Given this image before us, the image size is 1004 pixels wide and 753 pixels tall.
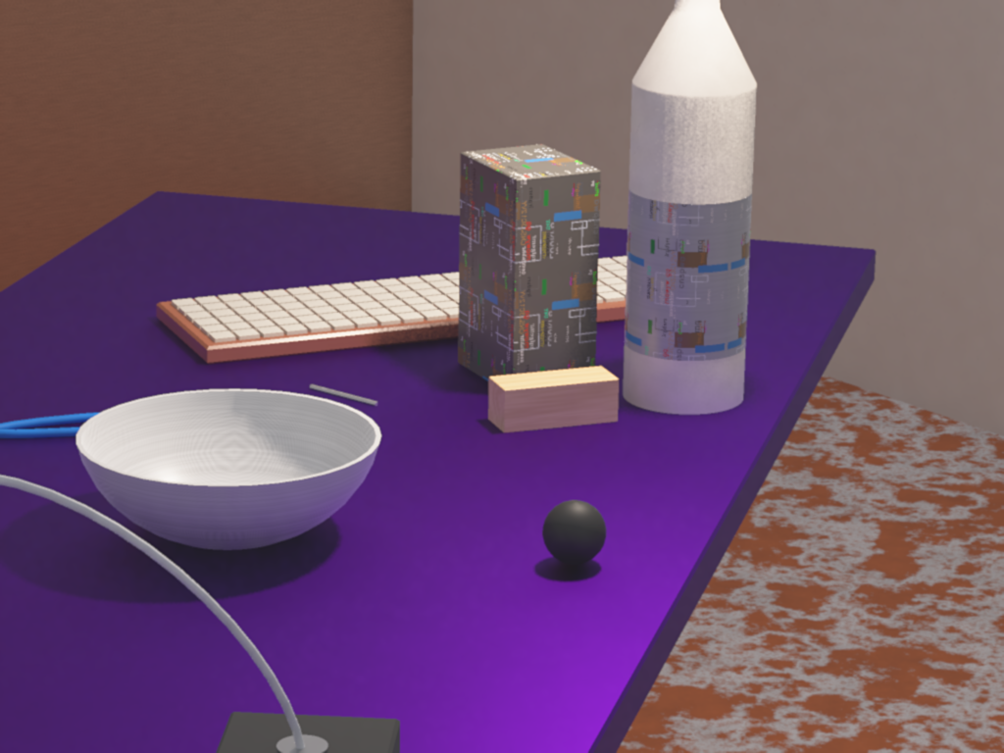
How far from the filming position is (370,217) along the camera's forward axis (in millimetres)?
2713

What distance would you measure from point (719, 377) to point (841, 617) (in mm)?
2025

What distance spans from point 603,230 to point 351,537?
2.628 feet

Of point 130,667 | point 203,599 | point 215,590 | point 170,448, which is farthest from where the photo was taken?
point 170,448

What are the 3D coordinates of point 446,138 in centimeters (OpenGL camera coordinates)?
(-10.8, 46.2, -593.1)

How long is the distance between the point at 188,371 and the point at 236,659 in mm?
555

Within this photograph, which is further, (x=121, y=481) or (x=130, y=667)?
(x=121, y=481)

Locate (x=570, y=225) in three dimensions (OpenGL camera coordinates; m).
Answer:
(0.049, 0.109, -2.201)

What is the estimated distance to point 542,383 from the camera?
2146 millimetres

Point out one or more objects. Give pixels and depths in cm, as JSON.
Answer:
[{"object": "bowl", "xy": [228, 455], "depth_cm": 201.4}, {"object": "block", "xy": [553, 399], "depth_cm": 214.6}]

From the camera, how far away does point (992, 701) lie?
12.775ft

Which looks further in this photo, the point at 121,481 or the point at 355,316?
the point at 355,316

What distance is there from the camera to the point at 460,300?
228.0 cm

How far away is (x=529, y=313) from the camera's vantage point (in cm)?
220.6

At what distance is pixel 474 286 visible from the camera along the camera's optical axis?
2.255 m

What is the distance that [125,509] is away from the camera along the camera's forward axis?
1886 millimetres

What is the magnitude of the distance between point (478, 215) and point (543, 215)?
0.064 metres

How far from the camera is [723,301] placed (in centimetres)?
217.0
